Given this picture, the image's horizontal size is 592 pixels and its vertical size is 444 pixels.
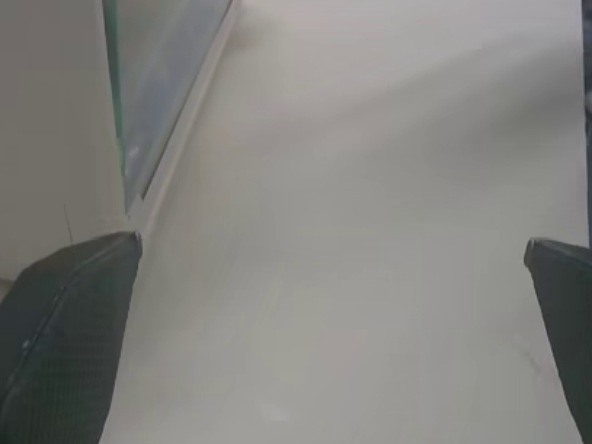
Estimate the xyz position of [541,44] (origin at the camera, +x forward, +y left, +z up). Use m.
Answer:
(0.452, -0.195, 0.141)

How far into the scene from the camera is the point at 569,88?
0.417m

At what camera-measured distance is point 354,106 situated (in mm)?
374

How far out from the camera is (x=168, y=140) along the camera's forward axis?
0.243m

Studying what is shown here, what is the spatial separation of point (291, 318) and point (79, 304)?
0.200 m

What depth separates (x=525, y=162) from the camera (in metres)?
0.359

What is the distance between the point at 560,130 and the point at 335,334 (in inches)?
9.03

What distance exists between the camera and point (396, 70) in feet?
1.331

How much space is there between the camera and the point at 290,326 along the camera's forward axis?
0.267 meters

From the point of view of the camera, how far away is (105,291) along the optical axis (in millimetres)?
85

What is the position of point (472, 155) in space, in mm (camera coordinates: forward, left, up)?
(358, -110, 42)

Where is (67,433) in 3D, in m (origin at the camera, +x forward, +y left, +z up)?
(0.069, 0.028, -0.026)

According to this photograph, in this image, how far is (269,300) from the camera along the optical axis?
0.273m

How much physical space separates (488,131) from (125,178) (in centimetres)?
26.6

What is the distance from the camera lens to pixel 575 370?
86mm
